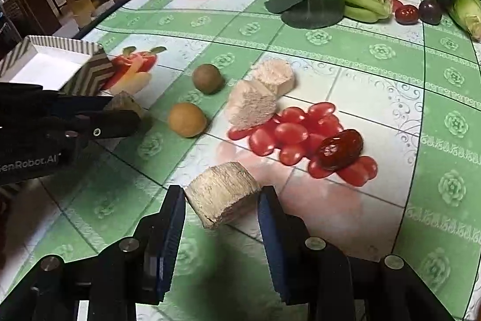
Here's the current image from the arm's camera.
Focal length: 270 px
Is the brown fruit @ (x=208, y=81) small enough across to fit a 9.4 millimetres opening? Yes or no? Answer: no
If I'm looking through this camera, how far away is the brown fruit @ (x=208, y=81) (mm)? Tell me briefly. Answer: In camera coordinates, the brown fruit @ (x=208, y=81) has a depth of 195 millimetres.
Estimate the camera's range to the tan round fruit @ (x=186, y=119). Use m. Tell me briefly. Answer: The tan round fruit @ (x=186, y=119) has a depth from the camera of 0.173 metres.
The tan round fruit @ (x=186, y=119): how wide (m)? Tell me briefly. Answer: Measured across, the tan round fruit @ (x=186, y=119) comes to 0.026 metres.
